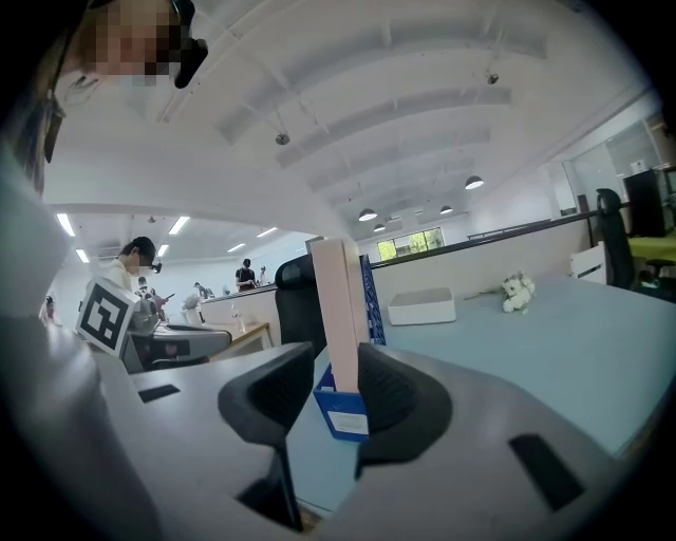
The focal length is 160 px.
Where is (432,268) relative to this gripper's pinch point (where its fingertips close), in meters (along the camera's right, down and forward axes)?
(0.466, -0.043, 0.609)

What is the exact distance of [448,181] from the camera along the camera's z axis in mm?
3971

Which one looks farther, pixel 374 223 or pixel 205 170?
pixel 374 223

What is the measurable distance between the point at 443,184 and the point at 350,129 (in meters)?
3.462

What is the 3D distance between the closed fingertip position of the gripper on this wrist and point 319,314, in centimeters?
77.4

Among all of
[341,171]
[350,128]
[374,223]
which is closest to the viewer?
[350,128]

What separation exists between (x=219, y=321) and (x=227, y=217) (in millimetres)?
1604

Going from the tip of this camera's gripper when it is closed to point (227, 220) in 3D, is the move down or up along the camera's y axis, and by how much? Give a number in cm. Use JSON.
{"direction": "up", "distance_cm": 79.0}

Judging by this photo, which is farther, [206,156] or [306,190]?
[306,190]

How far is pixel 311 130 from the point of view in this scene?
2.225 metres

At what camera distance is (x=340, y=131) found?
2.515 meters

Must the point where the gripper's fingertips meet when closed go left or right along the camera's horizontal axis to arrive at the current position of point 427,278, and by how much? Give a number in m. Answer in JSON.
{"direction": "right", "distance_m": 0.444}

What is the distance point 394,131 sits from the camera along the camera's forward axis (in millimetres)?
2573

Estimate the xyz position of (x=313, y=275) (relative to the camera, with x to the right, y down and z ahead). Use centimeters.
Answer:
(-13.2, 4.3, 81.4)

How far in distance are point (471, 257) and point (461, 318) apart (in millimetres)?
336

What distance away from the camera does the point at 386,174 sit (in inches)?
152.26

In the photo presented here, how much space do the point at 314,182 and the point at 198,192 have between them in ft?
9.432

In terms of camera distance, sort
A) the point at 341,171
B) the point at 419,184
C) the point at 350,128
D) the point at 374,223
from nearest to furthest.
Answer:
the point at 350,128 → the point at 341,171 → the point at 419,184 → the point at 374,223

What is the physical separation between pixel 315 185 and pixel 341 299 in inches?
178.01

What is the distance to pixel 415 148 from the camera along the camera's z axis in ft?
9.786

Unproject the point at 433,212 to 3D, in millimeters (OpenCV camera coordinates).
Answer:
(3381, -1926, 5049)

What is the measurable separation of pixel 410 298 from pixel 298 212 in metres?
3.655

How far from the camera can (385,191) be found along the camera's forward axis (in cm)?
455.8

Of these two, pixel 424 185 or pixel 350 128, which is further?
pixel 424 185

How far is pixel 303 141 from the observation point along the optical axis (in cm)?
258.4

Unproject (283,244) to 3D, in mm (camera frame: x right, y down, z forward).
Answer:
(-1852, -750, 5174)

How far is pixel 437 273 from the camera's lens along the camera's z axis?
70.8 cm
